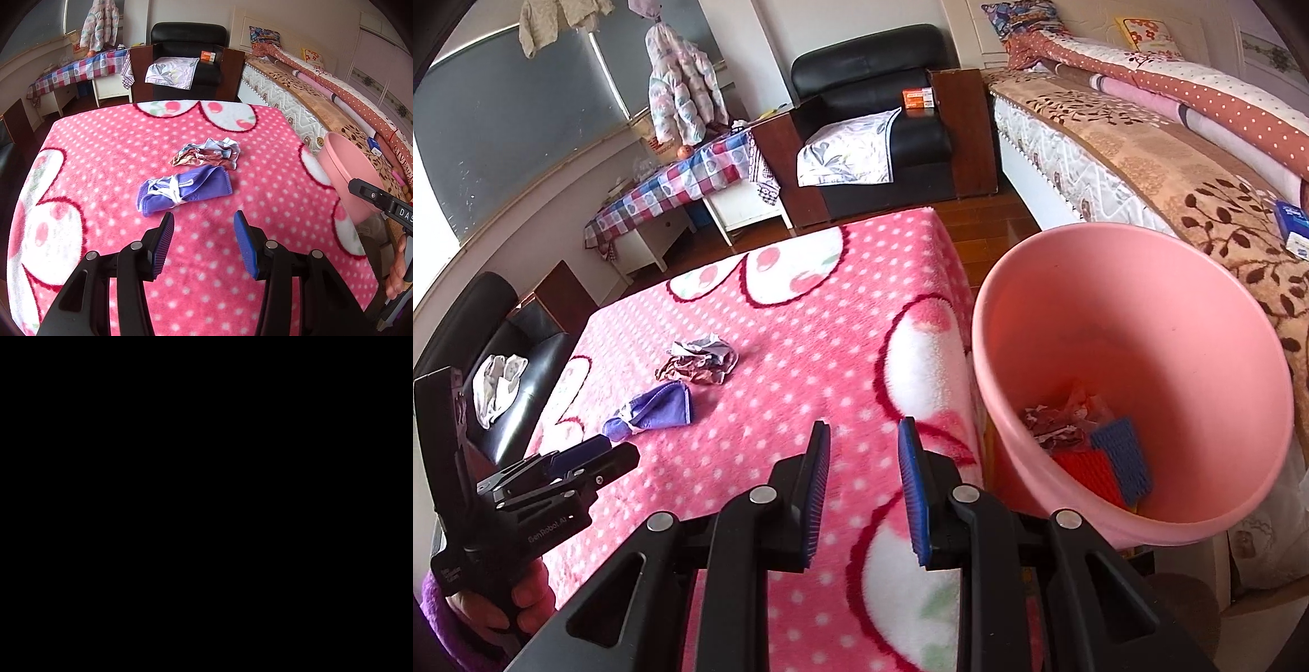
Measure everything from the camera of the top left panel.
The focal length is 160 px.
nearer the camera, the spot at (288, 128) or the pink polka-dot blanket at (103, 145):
The pink polka-dot blanket at (103, 145)
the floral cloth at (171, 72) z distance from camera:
1.031 metres
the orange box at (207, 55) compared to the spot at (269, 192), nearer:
The spot at (269, 192)
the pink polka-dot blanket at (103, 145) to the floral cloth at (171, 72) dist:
1.120 metres
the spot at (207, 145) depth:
0.185 metres
